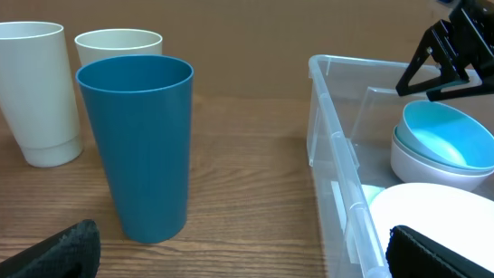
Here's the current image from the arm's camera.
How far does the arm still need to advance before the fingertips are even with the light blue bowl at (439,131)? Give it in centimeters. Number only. 30.4
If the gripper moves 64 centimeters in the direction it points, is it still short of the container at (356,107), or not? Nope
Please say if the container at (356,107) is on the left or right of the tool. right
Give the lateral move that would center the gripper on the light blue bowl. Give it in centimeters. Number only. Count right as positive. +27.6
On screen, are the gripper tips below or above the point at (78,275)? Above
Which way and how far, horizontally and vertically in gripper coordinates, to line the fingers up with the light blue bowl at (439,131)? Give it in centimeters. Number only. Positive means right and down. (+27.6, +11.2)
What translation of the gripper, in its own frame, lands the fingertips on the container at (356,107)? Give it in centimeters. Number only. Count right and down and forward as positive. (+16.6, +8.9, +34.0)
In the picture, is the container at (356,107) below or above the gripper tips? Above
